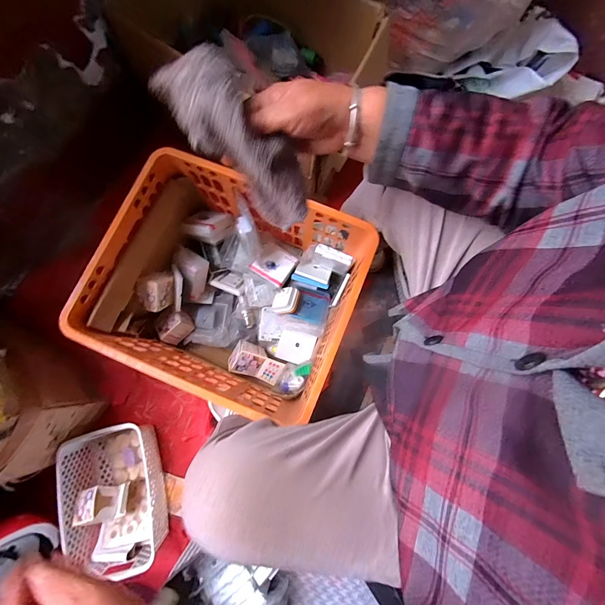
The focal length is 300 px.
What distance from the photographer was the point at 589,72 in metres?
0.888

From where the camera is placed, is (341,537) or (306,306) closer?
(341,537)

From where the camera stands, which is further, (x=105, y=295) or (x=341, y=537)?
(x=105, y=295)

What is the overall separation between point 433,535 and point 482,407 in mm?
96

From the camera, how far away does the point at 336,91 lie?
276 mm

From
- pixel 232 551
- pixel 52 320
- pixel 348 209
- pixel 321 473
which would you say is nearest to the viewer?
pixel 232 551

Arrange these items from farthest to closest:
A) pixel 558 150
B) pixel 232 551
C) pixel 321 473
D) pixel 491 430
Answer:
pixel 321 473 > pixel 232 551 > pixel 558 150 > pixel 491 430

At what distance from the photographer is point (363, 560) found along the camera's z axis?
31.4 cm

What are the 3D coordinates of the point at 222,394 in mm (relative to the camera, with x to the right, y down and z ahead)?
(-141, 162, 530)

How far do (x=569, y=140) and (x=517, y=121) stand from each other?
0.145 ft

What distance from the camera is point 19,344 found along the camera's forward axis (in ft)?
1.982

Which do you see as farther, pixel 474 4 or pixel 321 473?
pixel 474 4

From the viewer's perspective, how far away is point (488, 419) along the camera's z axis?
0.199 m

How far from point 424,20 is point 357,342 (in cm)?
76.1

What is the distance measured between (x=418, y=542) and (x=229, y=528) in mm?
173

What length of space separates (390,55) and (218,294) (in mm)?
769

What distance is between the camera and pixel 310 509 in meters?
0.312

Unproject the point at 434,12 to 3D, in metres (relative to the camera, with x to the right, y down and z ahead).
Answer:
(0.290, -0.634, 0.656)

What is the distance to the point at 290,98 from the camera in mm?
277

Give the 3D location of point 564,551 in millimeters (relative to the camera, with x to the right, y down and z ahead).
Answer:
(130, 124, 149)

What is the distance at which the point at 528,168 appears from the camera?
10.87 inches

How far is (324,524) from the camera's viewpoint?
311 millimetres

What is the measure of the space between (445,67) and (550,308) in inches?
36.20
